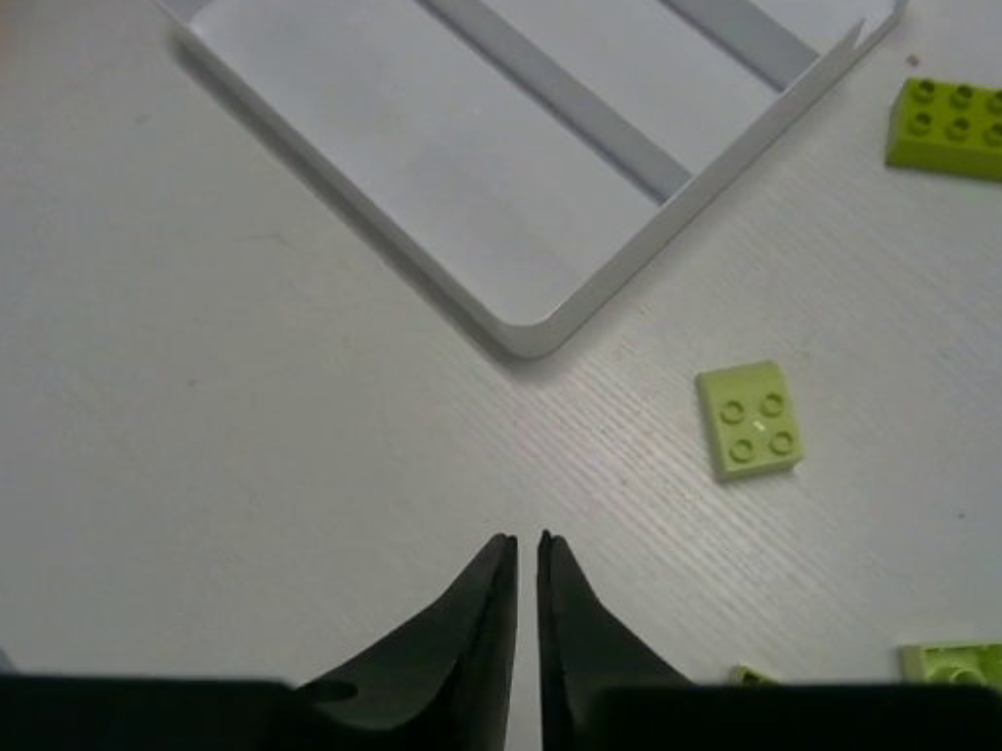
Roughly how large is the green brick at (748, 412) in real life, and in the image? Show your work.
Real size ≈ 4.6 cm
Edges: (739, 366), (762, 473)
Apparent size = sqrt((762 - 739)^2 + (473 - 366)^2) = 109 px
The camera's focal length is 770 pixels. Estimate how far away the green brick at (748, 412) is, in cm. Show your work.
Distance from the camera = focal length * real size / apparent size = 770 * 4.6 / 109 = 32.5 cm
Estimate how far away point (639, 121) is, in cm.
35.5
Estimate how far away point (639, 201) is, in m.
0.346
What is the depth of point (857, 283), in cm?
33.5
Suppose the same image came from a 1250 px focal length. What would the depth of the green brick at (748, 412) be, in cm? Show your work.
Distance from the camera = focal length * real size / apparent size = 1250 * 4.6 / 109 = 52.8 cm
